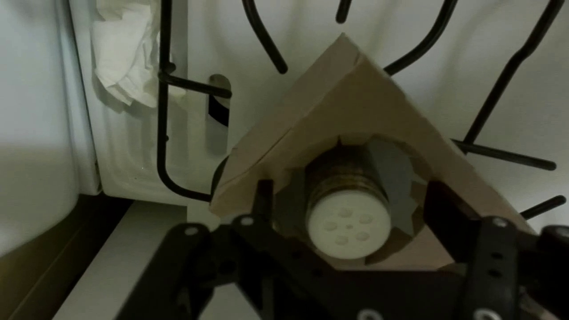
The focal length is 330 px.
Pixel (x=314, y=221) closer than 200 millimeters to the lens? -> Yes
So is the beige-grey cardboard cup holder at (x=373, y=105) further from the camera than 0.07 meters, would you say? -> Yes
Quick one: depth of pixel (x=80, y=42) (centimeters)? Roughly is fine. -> 24 centimeters
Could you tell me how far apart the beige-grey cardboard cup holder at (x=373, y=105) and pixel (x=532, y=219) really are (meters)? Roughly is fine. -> 0.25 meters
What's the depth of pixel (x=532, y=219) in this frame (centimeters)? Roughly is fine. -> 30 centimeters
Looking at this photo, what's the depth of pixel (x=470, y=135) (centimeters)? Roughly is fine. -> 23 centimeters
